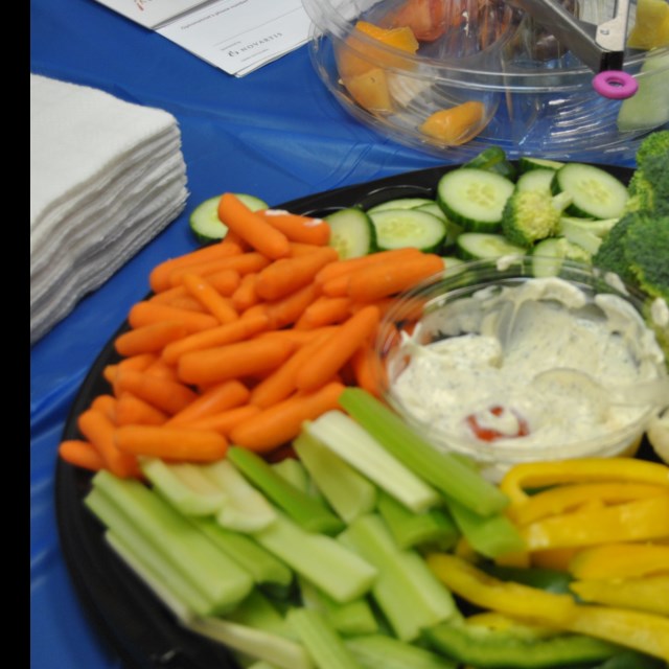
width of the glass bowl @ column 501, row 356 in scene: 127 millimeters
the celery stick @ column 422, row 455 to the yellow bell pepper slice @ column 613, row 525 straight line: 81 millimeters
